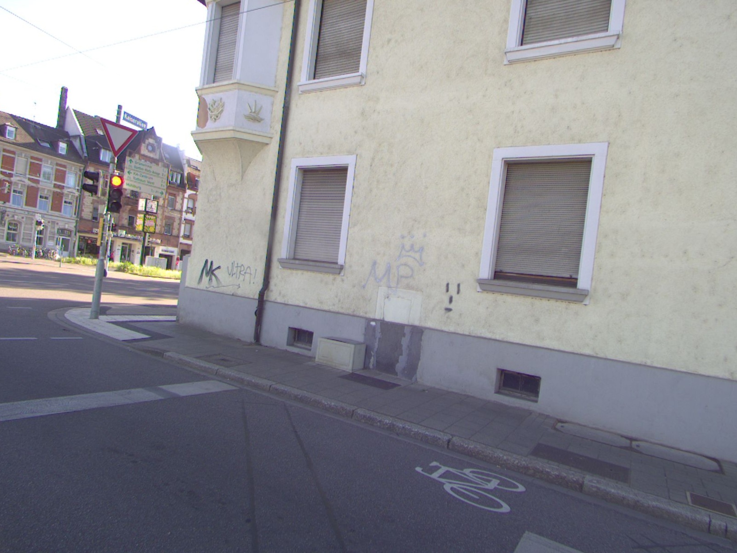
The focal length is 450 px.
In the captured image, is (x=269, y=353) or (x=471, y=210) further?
(x=269, y=353)

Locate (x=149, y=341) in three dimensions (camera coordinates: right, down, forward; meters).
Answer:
(-4.04, 1.16, 8.36)

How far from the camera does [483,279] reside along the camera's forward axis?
22.3 feet

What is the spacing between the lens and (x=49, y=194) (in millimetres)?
52091

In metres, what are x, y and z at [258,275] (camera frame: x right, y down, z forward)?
(-2.24, -0.02, 9.27)

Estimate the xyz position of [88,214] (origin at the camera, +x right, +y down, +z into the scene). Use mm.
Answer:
(-34165, -7310, 55721)

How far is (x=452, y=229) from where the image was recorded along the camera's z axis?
7.13 m

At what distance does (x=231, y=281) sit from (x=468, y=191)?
5.33 m

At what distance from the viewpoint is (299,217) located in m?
8.99

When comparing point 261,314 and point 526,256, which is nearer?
point 526,256

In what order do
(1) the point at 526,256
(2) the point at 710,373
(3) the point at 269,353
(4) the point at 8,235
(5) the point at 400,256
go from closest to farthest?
(2) the point at 710,373 < (1) the point at 526,256 < (5) the point at 400,256 < (3) the point at 269,353 < (4) the point at 8,235

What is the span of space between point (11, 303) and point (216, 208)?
5809 millimetres

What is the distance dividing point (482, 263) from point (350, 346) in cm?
245

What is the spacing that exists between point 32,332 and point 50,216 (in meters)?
54.1

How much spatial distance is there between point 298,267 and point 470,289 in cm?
337

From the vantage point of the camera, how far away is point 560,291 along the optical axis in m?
6.13

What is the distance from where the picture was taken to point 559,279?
6445mm

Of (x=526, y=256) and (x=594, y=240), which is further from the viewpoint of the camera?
(x=526, y=256)

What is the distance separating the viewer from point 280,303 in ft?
29.0

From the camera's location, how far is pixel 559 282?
6.42 meters

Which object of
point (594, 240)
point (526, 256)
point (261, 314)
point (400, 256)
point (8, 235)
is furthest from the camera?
point (8, 235)

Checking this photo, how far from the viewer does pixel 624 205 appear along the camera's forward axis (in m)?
5.94

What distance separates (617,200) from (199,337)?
25.2ft
